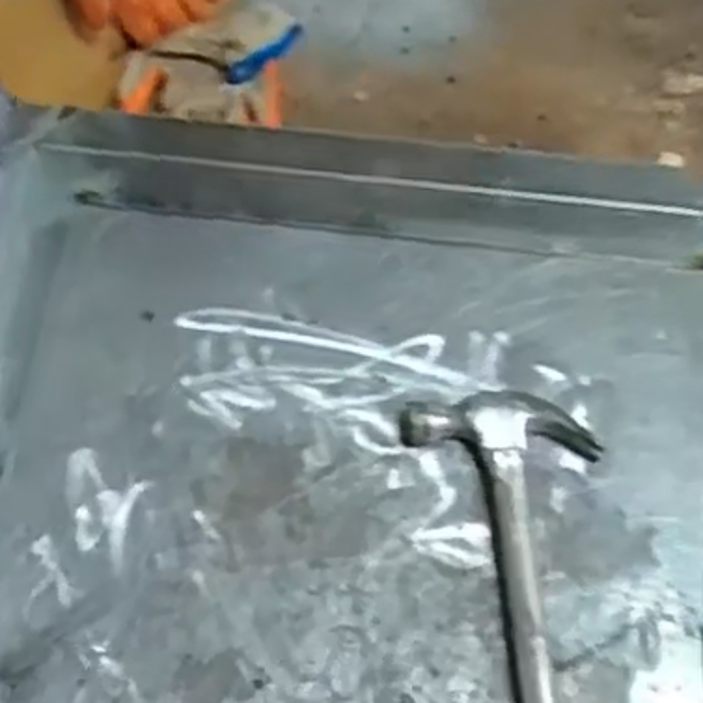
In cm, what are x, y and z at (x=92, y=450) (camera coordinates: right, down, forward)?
(-18.9, 7.3, 80.6)

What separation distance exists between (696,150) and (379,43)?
0.30 m

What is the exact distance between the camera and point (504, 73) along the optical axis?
1019 mm

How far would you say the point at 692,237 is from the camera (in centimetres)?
85.9

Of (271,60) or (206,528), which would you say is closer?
(206,528)

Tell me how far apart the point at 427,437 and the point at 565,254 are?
0.19 metres

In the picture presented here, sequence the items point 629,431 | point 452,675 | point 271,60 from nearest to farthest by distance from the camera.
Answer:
point 452,675 < point 629,431 < point 271,60

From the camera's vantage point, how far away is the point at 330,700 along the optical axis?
2.347ft

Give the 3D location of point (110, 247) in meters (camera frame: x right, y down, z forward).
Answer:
(-0.187, -0.080, 0.873)

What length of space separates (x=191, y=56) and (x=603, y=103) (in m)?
0.36

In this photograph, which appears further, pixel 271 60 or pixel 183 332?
pixel 271 60

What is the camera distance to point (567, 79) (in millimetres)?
1011

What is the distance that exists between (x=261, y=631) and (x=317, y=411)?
16.7cm

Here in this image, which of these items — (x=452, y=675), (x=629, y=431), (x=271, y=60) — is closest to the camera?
(x=452, y=675)

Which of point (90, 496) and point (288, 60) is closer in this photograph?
point (90, 496)

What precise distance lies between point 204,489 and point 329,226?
22.7cm

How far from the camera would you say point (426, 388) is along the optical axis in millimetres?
819

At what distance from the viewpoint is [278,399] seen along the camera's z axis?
0.81m

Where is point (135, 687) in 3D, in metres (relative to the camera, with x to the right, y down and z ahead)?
(-0.144, 0.223, 0.720)

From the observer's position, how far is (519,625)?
72.0cm

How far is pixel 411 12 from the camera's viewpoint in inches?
41.45

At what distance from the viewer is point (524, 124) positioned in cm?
98.0

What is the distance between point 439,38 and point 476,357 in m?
0.36
